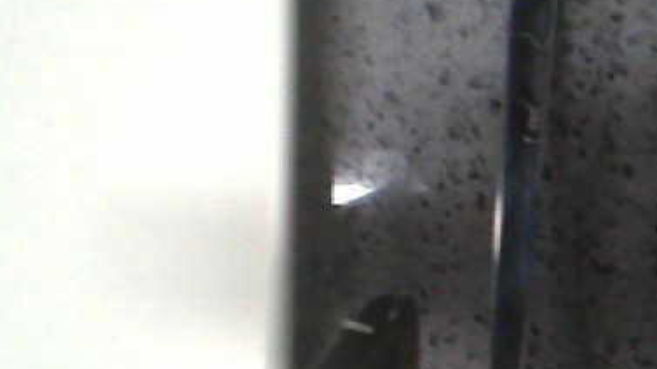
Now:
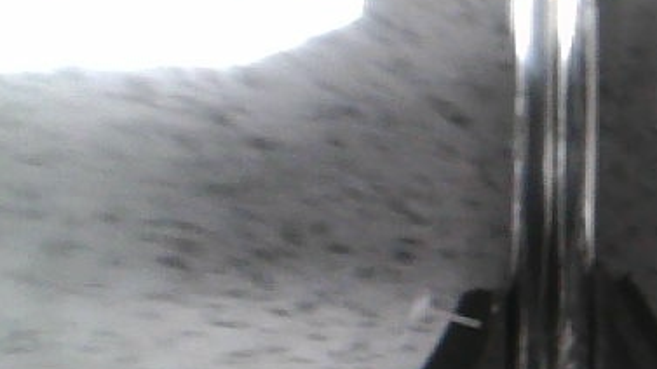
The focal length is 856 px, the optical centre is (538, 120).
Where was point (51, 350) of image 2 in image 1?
out of view
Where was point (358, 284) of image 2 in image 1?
out of view
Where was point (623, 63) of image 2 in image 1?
out of view
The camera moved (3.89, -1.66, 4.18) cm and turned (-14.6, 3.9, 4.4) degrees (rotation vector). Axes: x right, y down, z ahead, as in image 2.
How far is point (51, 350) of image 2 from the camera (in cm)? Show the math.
Same point in image 1: out of view, so can't triangulate
Depth ≈ 12.3 cm
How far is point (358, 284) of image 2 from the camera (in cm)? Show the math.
Same point in image 1: out of view, so can't triangulate
Depth ≈ 12.3 cm
